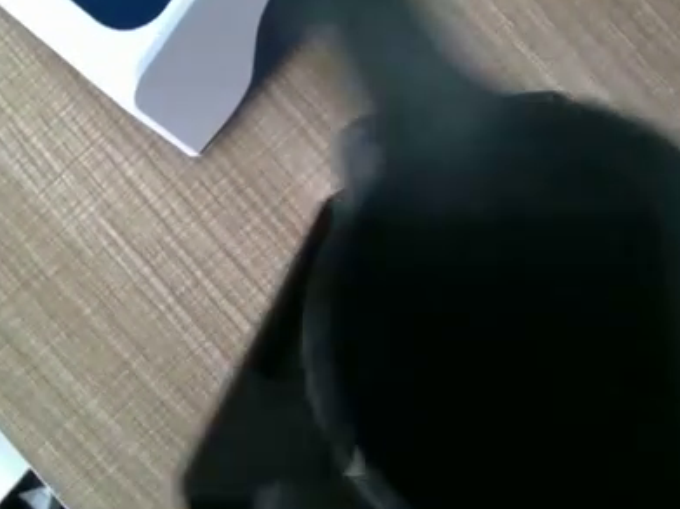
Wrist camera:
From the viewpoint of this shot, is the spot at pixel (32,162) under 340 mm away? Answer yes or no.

yes

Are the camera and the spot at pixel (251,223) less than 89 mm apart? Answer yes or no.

no

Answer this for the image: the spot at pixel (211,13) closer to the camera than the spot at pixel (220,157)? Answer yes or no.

yes

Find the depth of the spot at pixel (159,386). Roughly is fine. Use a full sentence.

As far as I can tell, the spot at pixel (159,386) is 175 mm from the camera.

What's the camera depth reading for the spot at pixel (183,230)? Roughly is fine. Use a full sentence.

The camera sees the spot at pixel (183,230) at a depth of 175 mm.

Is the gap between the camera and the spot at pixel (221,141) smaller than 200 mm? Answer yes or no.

yes

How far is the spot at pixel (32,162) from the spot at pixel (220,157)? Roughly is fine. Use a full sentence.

The spot at pixel (32,162) and the spot at pixel (220,157) sit about 58 mm from each other.

